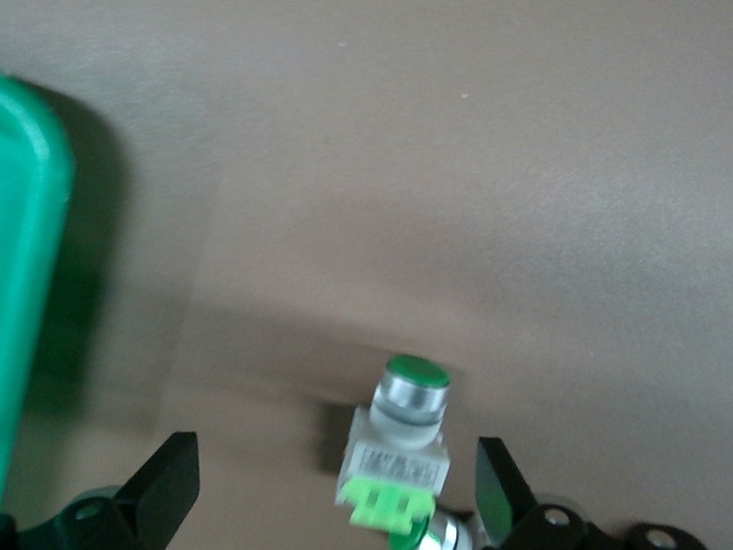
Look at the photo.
> From where this photo was taken, how far away is point (464, 15)? Measure in cm. Round it.
17
> Please tell me the depth of point (116, 66) as seen from the camera. Measure in cm. Round it.
17
> What's the camera's distance to point (199, 61)? Measure in cm. Round it.
17
> Depth reading at point (118, 516)? Measure in cm. Round it.
10
> Distance from point (115, 423) to point (464, 15)? Measure in cm. Round it.
21
> How far is point (115, 423) from me, looking through this camera? Measure in cm. Round it.
20
